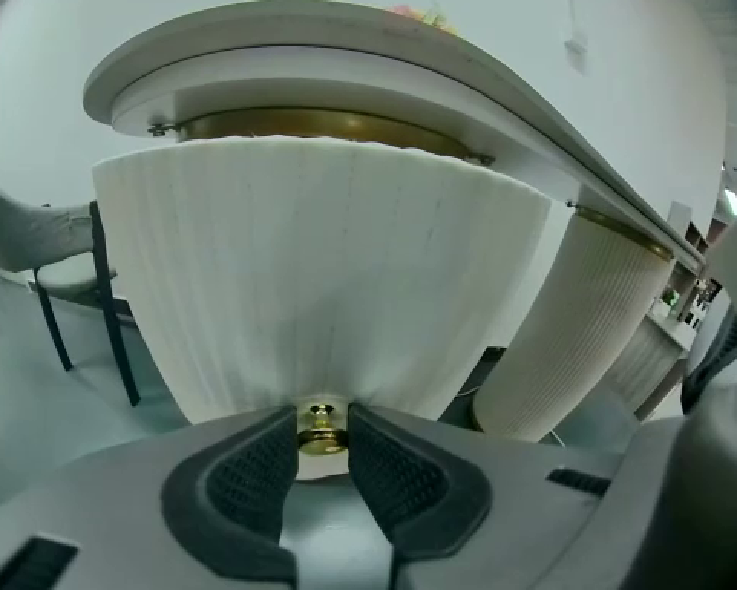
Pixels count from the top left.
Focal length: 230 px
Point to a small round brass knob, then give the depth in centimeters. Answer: (321, 437), 9.6 cm
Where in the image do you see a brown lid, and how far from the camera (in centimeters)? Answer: I don't see a brown lid.
